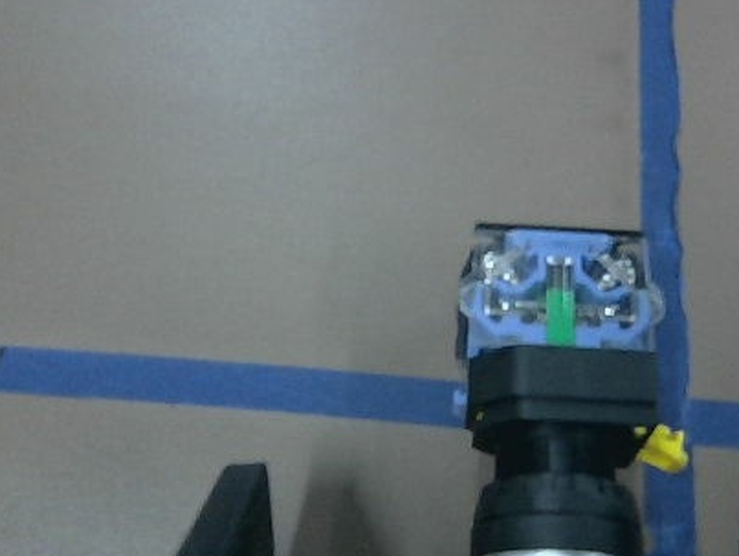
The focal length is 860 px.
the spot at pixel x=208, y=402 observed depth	0.183 metres
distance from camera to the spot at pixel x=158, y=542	0.172 metres
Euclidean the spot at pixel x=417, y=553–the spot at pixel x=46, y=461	0.078 metres
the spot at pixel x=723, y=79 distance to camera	0.209 metres
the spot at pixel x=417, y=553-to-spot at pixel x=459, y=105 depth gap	0.043 metres
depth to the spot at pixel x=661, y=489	0.169 metres
